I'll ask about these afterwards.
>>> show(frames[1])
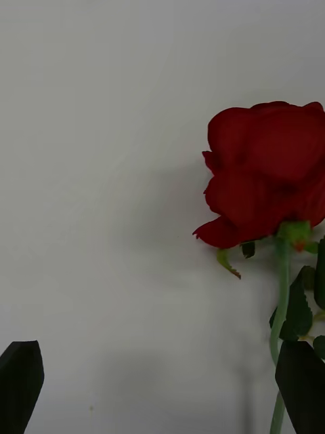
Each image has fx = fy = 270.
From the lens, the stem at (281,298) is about 6 inches away.
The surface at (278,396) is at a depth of 6 inches.
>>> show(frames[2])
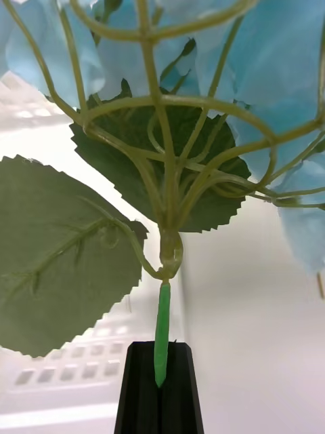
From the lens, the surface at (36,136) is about 14 inches away.
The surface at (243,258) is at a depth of 14 inches.
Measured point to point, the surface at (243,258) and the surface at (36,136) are 13 inches apart.
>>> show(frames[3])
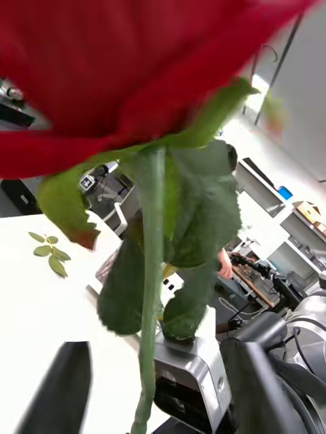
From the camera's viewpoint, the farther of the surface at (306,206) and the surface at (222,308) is the surface at (306,206).
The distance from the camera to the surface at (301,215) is 199 inches.
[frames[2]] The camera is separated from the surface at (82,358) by 13 inches.
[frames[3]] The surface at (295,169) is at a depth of 205 inches.
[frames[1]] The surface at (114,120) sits 7 inches from the camera.
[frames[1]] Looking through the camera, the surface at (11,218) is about 7 inches away.
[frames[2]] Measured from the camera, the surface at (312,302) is 15 inches away.
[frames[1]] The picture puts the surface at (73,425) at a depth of 7 inches.
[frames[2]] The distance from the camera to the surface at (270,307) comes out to 15 inches.
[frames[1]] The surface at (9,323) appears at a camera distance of 7 inches.
